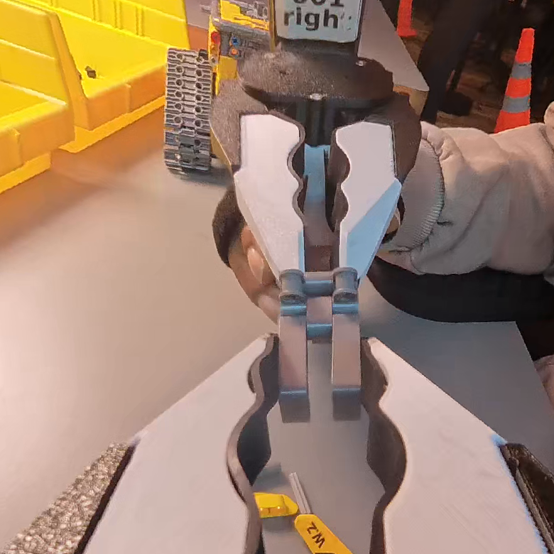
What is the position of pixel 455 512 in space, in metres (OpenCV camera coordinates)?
(0.028, 0.038, 0.072)

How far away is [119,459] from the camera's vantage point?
0.291ft

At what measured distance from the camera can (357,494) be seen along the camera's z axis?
0.231 metres

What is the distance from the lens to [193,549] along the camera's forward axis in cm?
6.8

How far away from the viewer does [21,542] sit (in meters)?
0.072

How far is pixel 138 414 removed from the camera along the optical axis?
25.4 cm

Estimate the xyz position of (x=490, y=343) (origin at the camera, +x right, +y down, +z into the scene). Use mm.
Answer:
(159, 52, 360)

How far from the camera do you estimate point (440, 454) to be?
0.281 ft

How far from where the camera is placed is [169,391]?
272 mm

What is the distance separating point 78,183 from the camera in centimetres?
44.4

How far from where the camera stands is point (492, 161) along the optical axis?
14.95 inches
